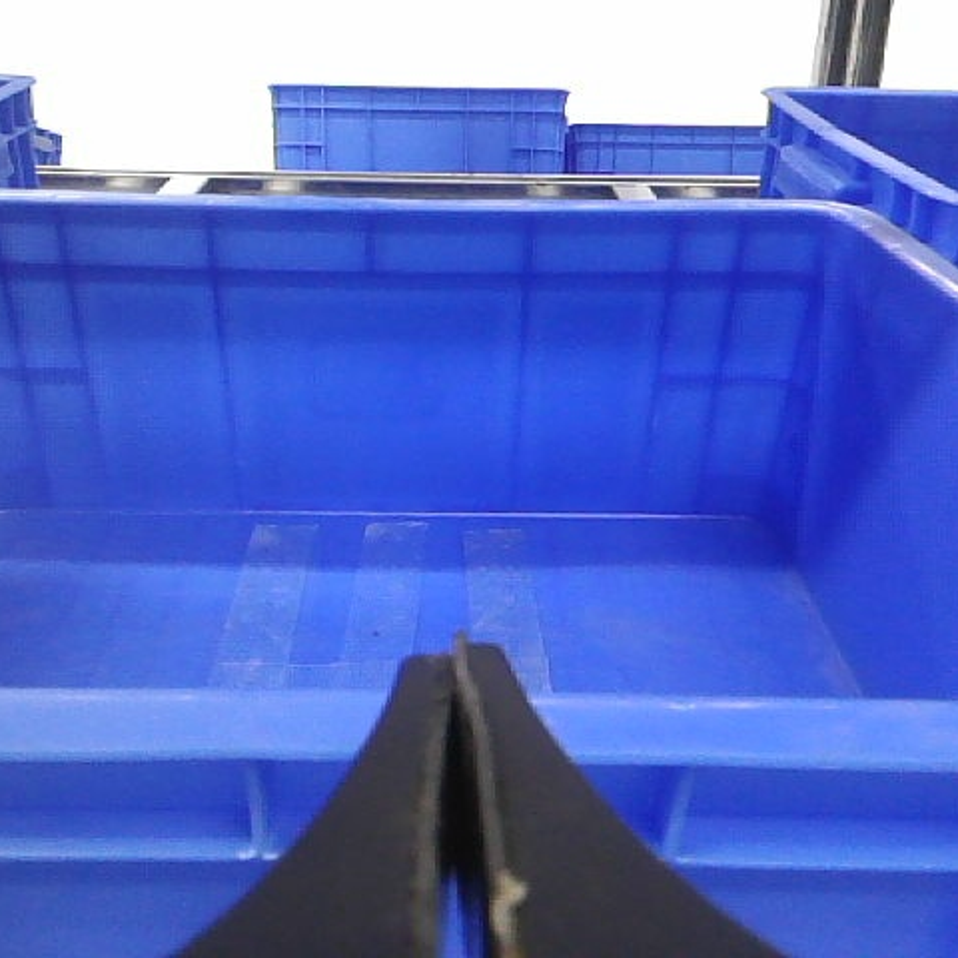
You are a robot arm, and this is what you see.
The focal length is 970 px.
To line the hand up with the box at (921, 729), how far left or right, and how far up or down, in cm? right 7.3; down 2.3
Estimate how much forward motion is left before the fingertips draw even with the box at (921, 729). Answer in cm. Digits only. 3.0
